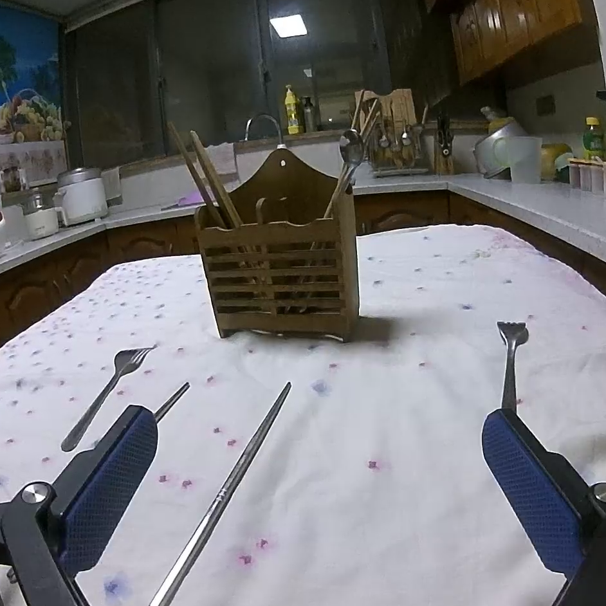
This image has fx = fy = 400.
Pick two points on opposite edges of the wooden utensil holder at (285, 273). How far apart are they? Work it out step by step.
Physical size ≈ 19.0 cm
Edge pixels: (272, 152), (279, 332)
Size in the image = √((279 - 272)² + (332 - 152)²) = 180 px
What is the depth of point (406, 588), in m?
0.133
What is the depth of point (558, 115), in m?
1.313
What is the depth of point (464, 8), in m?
1.409
